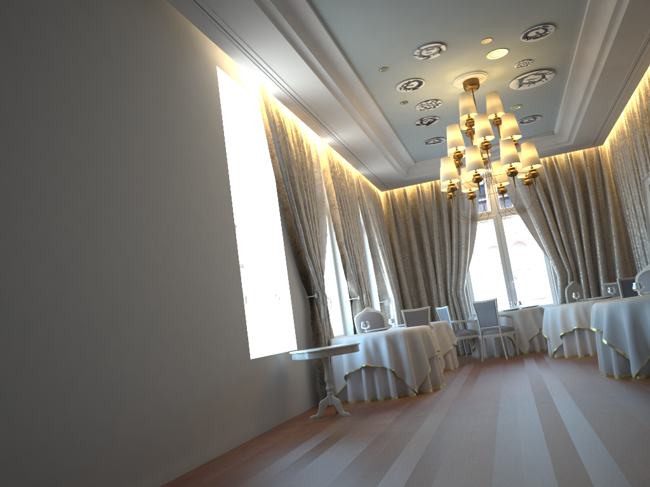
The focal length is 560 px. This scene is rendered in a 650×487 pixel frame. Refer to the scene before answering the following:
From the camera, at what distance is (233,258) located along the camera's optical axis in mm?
5897

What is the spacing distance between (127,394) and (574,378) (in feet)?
16.7

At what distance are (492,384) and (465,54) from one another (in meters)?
4.34

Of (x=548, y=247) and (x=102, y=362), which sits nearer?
(x=102, y=362)

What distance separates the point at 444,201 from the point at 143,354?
10.00 m

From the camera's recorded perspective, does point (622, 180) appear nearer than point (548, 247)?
Yes

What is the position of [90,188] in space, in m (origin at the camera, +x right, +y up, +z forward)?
(-1.65, 0.39, 3.97)

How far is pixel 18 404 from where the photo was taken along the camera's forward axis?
3.09 m

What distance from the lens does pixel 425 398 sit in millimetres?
6669

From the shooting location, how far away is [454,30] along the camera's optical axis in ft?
22.5

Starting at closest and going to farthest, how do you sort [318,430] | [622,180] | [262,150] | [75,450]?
[75,450]
[318,430]
[262,150]
[622,180]

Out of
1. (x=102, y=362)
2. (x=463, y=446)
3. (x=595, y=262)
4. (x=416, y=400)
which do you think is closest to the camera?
(x=102, y=362)

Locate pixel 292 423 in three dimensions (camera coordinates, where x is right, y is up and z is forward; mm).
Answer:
(-354, -1985, 6208)

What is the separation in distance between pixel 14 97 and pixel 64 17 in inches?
36.4

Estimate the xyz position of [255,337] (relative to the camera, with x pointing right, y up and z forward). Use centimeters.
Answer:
(-91, -122, 735)

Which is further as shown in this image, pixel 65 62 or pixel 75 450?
pixel 65 62

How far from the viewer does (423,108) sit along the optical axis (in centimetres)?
922

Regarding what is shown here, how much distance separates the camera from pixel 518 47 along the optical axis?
7.57m

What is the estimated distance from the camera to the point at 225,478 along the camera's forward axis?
4.08m

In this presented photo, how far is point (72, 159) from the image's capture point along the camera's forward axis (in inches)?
152

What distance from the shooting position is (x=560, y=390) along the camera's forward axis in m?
5.89

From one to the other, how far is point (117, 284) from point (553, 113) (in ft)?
29.5

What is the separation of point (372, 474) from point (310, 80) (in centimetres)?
497
